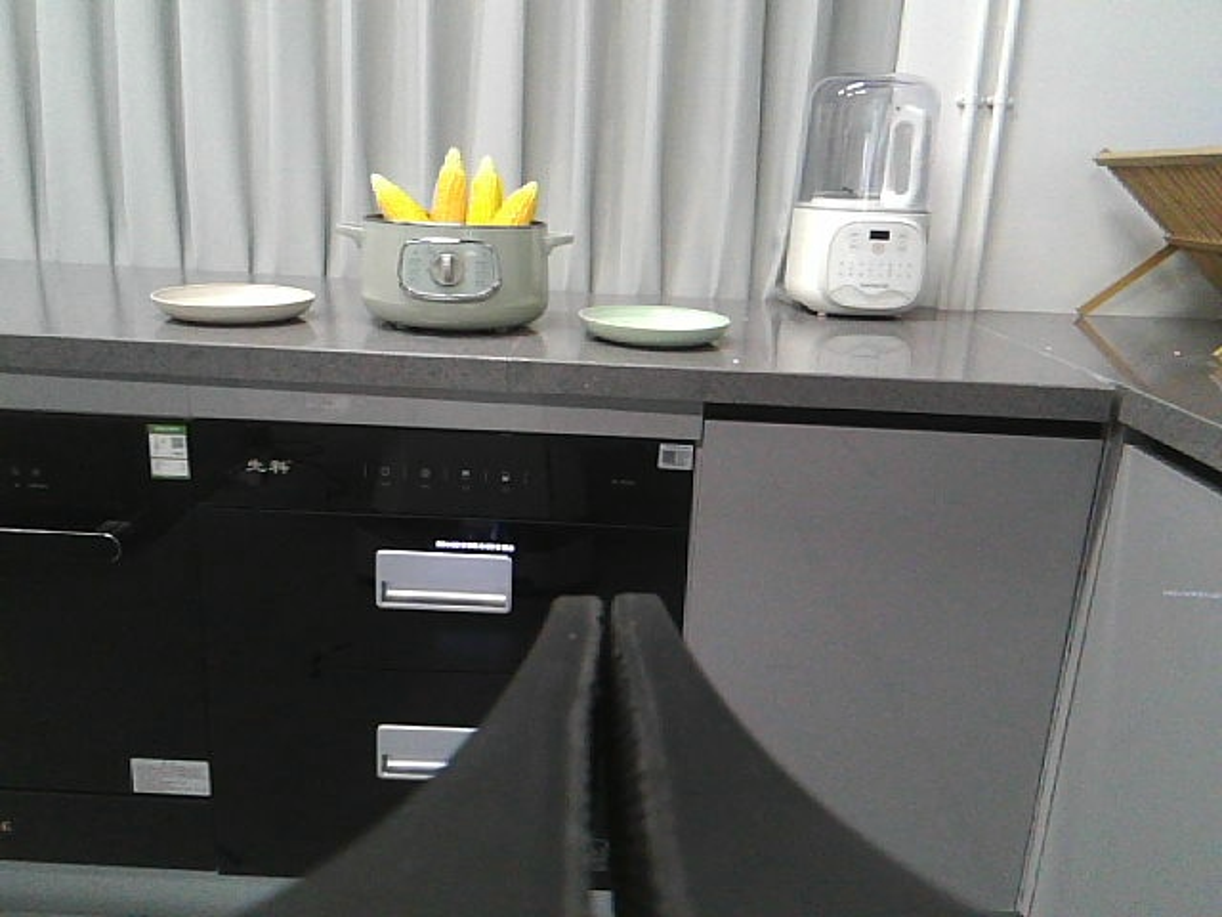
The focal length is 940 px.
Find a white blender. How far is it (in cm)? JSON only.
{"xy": [863, 191], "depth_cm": 150.5}
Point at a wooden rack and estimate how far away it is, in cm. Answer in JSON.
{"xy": [1165, 191], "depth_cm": 146.1}
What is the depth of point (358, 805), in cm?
124.3
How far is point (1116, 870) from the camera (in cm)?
104.3
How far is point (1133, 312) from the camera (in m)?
1.674
